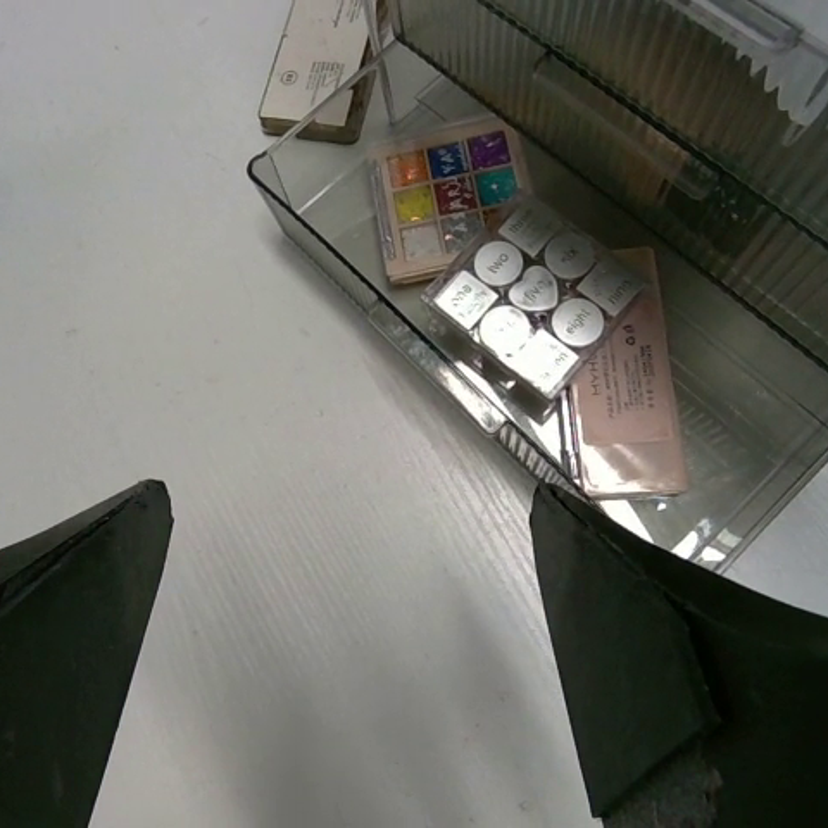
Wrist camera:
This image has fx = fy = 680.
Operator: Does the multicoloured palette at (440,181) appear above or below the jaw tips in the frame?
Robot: above
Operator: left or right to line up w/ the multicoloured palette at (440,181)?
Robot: right
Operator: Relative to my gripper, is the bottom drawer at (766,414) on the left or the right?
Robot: right
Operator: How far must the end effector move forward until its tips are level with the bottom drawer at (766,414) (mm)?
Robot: 99
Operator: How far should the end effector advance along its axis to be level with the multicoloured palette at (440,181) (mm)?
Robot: 204
